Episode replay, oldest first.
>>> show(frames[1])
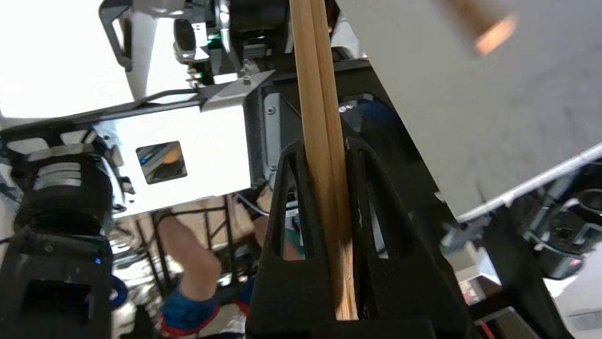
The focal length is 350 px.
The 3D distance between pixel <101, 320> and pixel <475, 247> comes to 13 inches.
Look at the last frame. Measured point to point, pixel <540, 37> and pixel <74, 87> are 46 inches apart.
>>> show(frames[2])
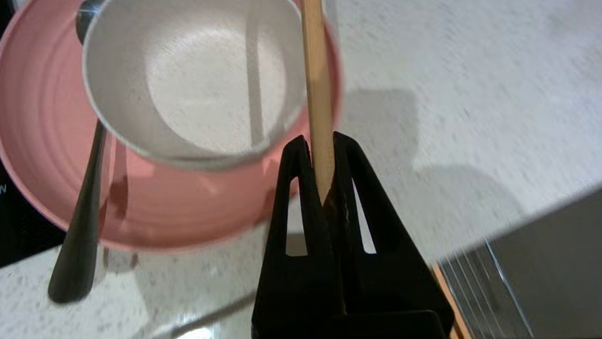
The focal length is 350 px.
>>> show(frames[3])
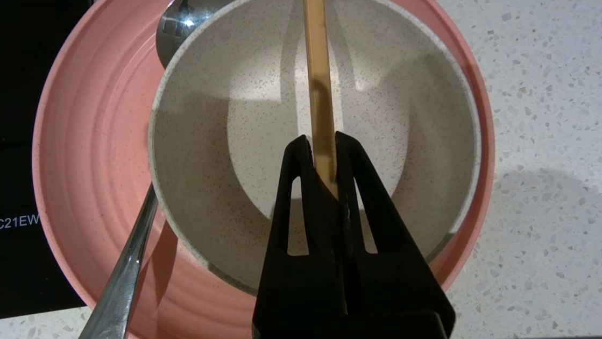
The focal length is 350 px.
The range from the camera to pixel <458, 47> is 6 inches.
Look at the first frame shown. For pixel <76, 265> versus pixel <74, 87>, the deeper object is pixel <74, 87>.
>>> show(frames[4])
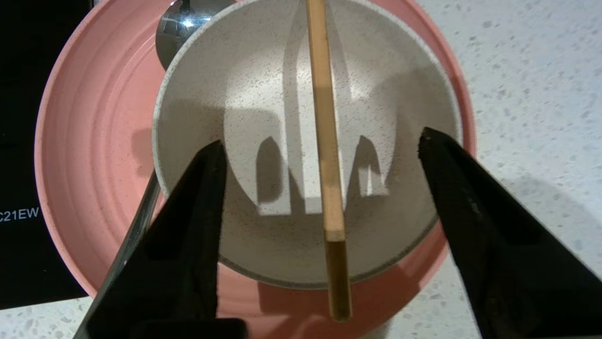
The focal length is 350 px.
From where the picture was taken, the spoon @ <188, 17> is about 7 inches away.
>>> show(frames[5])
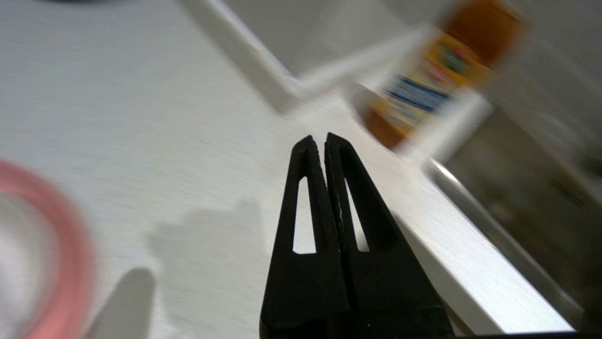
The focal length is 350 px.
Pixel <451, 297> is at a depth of 16 inches.
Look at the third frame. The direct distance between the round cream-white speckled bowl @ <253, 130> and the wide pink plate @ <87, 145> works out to 3 inches.
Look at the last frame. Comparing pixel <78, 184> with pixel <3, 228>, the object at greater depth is pixel <78, 184>.
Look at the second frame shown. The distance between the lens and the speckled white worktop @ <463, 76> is 10 inches.
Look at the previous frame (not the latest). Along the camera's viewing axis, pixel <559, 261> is 3 inches out.
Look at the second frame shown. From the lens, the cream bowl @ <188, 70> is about 9 inches away.
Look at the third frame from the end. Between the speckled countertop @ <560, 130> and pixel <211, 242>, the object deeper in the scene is the speckled countertop @ <560, 130>.
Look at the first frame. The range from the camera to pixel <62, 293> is 12 inches.
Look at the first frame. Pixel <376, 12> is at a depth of 9 inches.
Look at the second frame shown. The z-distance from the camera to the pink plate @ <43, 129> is 8 inches.
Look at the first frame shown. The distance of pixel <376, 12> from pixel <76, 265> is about 13 inches.
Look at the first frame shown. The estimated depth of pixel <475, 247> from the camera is 12 inches.
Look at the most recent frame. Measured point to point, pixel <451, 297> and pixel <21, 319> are 16 inches apart.
